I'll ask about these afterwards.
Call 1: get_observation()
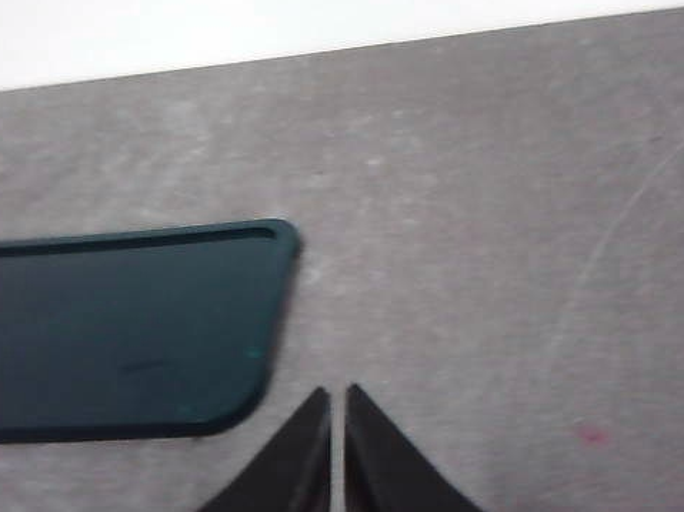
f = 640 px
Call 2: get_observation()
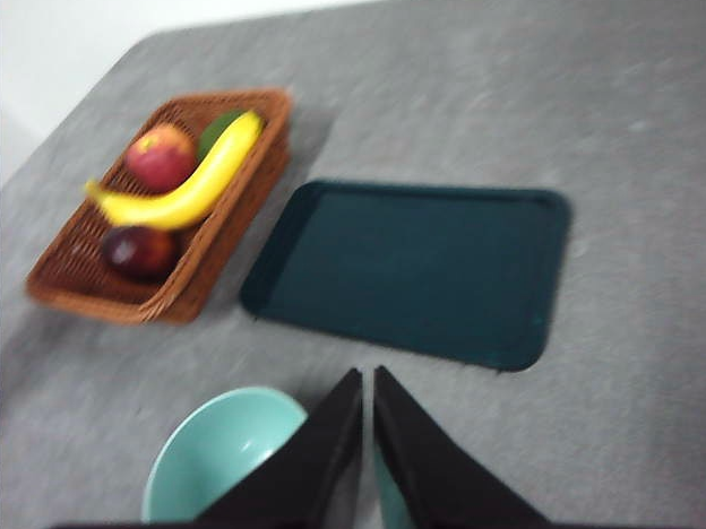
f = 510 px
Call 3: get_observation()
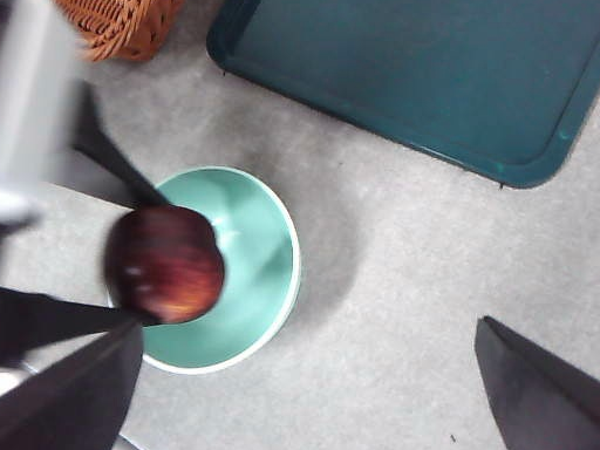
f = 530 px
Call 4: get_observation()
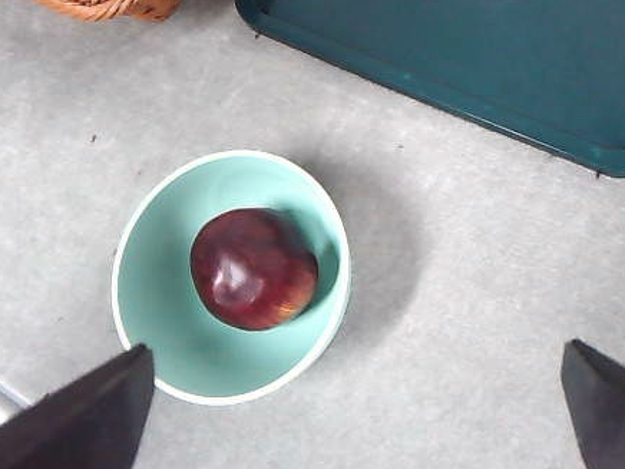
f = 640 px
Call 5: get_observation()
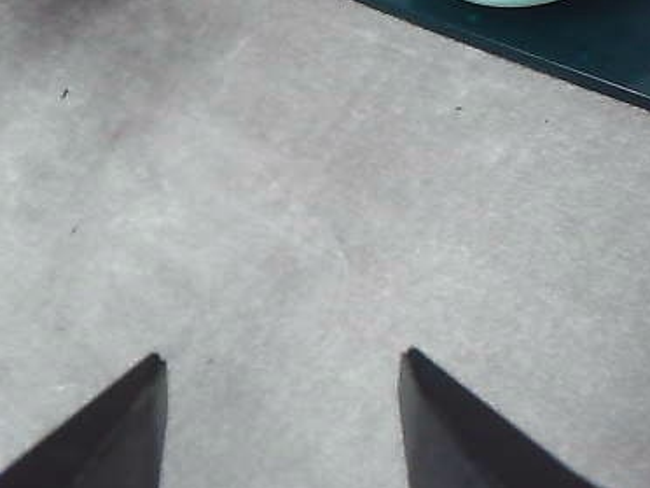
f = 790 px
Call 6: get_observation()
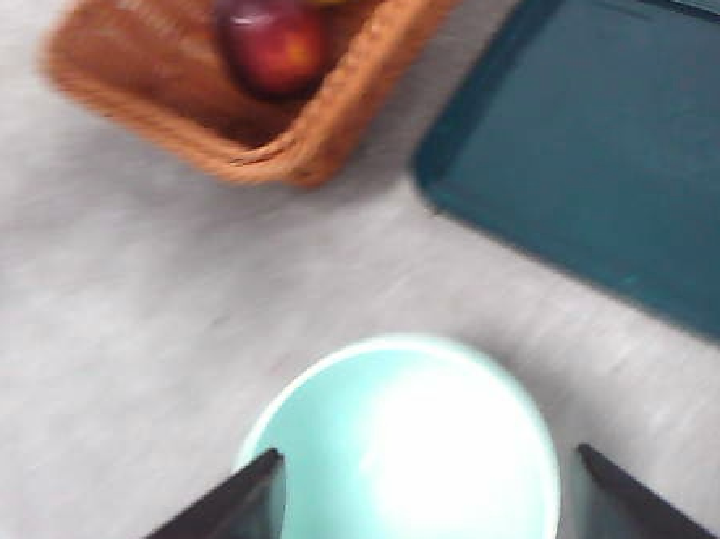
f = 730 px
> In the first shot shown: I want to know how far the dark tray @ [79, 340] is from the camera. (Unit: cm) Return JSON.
{"result_cm": 33.9}
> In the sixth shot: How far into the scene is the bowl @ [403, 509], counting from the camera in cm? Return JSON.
{"result_cm": 30.7}
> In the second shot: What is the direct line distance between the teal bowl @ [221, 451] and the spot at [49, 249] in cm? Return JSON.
{"result_cm": 29.7}
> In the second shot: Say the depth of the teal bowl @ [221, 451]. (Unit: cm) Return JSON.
{"result_cm": 37.0}
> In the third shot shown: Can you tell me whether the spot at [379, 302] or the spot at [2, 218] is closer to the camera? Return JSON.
{"result": "spot at [2, 218]"}
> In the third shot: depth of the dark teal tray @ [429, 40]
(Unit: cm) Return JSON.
{"result_cm": 35.7}
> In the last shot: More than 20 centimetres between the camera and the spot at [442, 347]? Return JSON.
{"result": true}
